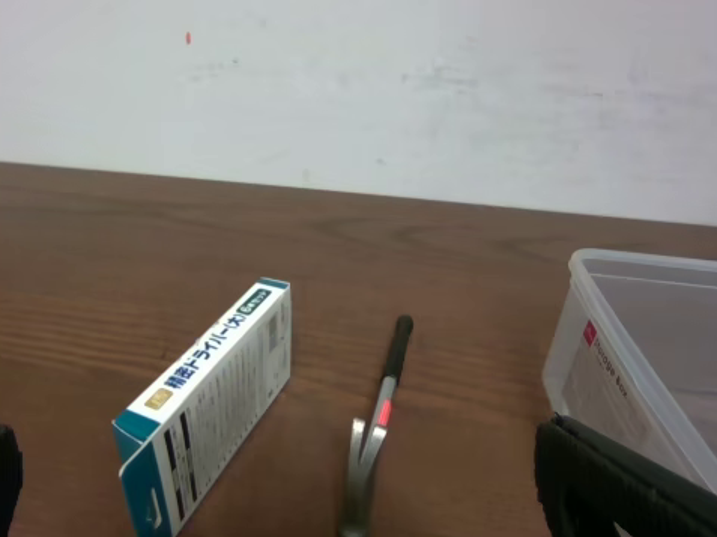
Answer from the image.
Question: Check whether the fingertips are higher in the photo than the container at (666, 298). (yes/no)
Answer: No

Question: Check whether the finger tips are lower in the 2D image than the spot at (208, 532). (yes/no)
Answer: No

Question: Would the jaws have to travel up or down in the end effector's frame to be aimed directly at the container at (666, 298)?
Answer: Down

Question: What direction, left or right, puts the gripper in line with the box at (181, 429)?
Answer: Left

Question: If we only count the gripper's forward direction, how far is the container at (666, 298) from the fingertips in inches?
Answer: 7.6 in

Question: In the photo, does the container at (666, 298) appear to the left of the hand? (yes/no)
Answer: No

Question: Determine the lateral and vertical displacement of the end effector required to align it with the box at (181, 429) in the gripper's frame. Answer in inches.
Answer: Left 2.0 in and down 3.6 in

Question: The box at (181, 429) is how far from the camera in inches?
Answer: 8.8 in

